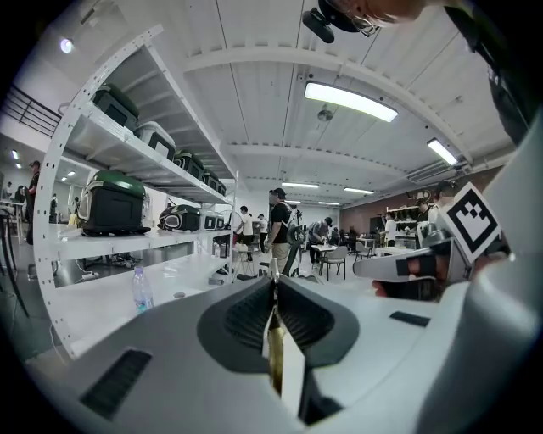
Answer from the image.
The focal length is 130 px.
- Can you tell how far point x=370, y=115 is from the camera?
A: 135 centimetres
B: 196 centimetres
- A: 135 centimetres
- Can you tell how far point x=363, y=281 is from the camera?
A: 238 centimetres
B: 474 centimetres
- A: 238 centimetres
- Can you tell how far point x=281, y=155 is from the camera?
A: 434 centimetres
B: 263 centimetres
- B: 263 centimetres
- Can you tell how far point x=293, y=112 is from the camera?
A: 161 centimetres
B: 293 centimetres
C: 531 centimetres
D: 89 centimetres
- A: 161 centimetres
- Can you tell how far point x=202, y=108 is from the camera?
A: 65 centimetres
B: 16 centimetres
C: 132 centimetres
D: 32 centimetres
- C: 132 centimetres
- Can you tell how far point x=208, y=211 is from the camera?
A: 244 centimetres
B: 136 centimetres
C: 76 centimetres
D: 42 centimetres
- B: 136 centimetres
